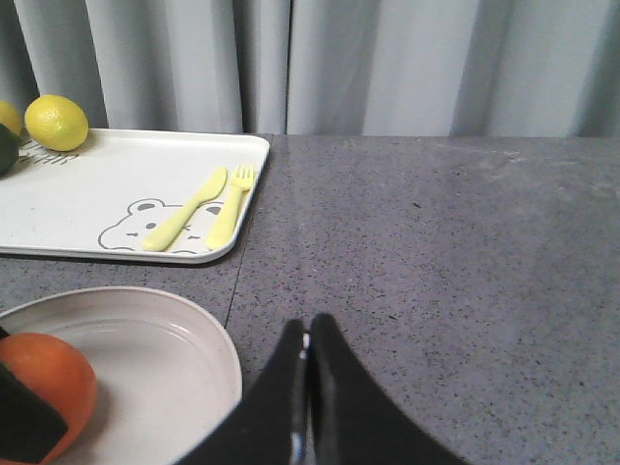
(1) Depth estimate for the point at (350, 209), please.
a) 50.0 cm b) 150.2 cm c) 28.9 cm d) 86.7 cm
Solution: a
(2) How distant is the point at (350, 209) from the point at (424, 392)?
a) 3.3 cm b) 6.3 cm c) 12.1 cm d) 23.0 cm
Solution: d
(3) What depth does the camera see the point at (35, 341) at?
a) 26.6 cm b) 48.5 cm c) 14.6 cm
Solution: a
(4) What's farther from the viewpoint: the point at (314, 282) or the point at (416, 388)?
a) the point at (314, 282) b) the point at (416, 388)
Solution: a
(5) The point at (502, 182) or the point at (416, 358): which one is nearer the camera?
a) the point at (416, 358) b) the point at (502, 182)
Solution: a
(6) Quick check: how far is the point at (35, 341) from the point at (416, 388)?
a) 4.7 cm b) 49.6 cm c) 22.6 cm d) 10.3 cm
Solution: c
